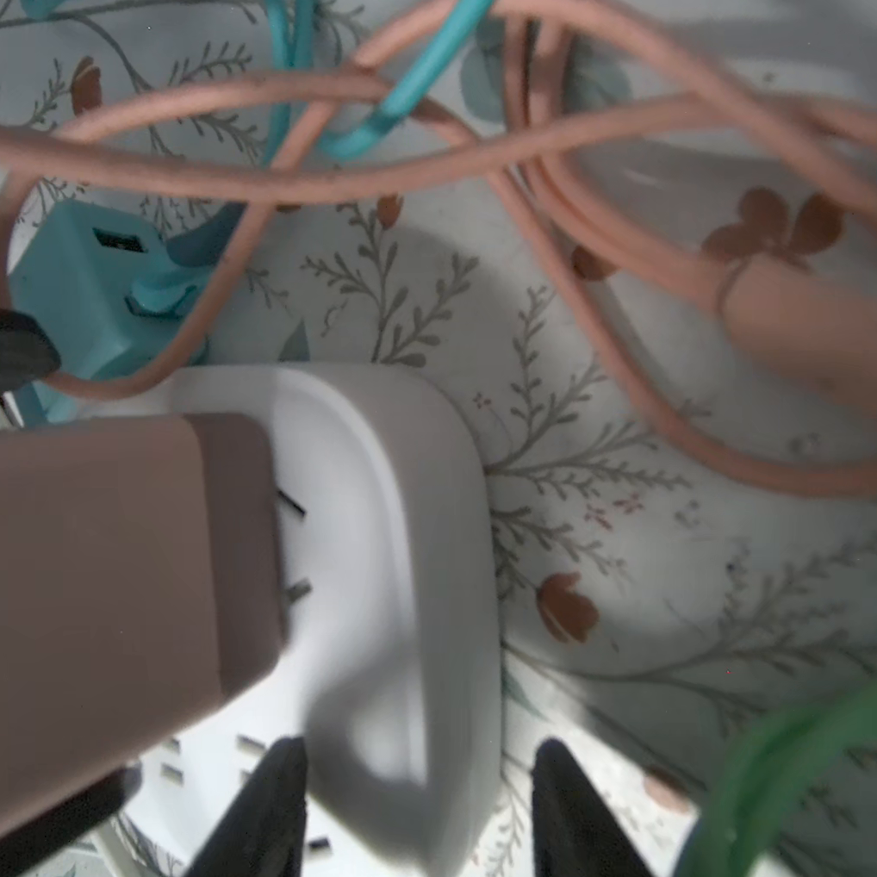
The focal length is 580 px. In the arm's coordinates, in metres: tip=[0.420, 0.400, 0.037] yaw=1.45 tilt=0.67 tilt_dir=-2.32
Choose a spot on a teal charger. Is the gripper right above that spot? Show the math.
Teal charger: at (96, 278)
Going straight down, the gripper lands at: (414, 771)
Offset right in the picture ≈ -0.078 m
Offset up in the picture ≈ 0.080 m
Picture right, in the arm's axes = (cos(yaw), sin(yaw)) = (cos(1.45), sin(1.45)) = (0.121, 0.993)
Picture up, in the arm's axes = (-sin(yaw), cos(yaw)) = (-0.993, 0.121)
Move = offset right · picture right + offset up · picture up = -0.078 · (0.121, 0.993) + 0.080 · (-0.993, 0.121) = (-0.089, -0.068) m
New position = tip + move = (0.420, 0.400) + (-0.089, -0.068) = (0.331, 0.332) m
Distance to move = √((-0.089)² + (-0.068)²) = 0.112 m
Lined up (within 0.02 m)? 0.112 ≥ 0.02, so no
